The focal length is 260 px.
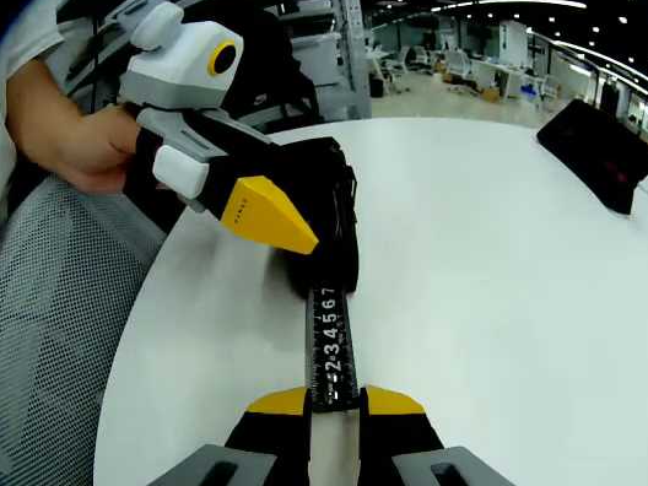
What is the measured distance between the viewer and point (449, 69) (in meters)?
3.244

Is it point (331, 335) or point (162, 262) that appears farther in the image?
point (162, 262)

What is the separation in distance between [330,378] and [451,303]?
0.097 m

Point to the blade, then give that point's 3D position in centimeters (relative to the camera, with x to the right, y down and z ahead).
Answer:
(329, 344), at (0.2, 5.1, 12.3)

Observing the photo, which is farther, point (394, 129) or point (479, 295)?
point (394, 129)

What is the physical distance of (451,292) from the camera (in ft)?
0.530

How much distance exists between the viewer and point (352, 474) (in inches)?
3.50

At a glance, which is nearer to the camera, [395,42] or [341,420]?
[341,420]

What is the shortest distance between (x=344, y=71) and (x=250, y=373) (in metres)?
1.275

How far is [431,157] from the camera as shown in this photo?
307 millimetres

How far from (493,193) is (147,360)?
365mm

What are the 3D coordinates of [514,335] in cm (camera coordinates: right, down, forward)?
(12.2, 5.8, 12.5)

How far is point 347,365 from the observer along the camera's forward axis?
114 mm

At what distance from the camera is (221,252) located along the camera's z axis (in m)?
0.236

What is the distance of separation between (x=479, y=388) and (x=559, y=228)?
19.2 cm

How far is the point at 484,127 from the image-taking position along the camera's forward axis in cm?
38.2

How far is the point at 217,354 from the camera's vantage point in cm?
15.6

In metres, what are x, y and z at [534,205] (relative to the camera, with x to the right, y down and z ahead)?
(0.227, -0.045, 0.211)
